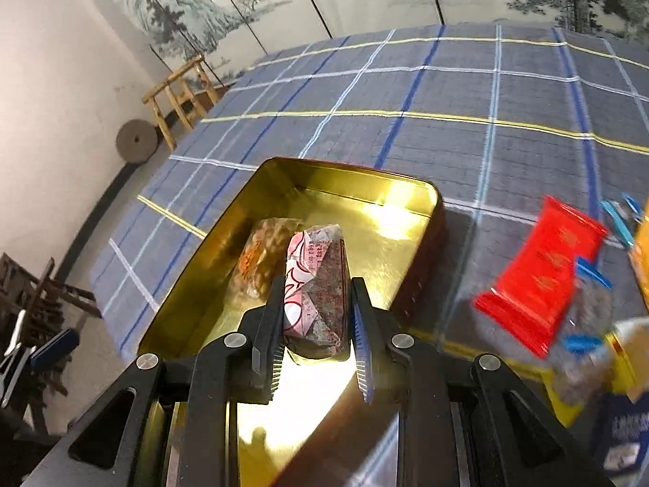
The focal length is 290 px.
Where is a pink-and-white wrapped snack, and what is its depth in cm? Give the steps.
Position in the image: (316, 282)
Edges: (284, 293), (347, 292)
Size in the image = √((347 − 284)² + (293 − 292)²) = 63 px
Actual size ≈ 2.3 cm
Depth = focal length × actual size / size in the image = 290 × 2.3 / 63 = 10.6 cm
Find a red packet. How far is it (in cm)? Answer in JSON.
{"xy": [541, 275], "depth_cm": 14.3}
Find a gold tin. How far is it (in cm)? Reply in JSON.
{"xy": [202, 272], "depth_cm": 25.2}
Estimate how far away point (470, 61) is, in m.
0.323
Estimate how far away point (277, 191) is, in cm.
29.7
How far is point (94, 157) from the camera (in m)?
2.315
